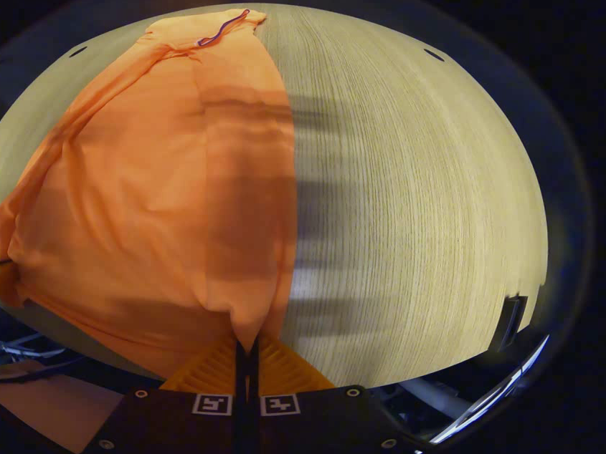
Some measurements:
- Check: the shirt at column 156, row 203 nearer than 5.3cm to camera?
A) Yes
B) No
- B
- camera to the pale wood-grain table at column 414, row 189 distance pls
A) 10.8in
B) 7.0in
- B
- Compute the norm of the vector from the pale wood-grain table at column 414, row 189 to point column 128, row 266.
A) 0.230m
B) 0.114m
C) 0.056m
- A
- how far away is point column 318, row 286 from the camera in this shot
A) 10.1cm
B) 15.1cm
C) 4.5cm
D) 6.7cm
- B
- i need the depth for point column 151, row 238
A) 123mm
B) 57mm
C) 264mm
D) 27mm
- A
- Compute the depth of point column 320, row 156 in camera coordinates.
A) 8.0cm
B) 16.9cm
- B
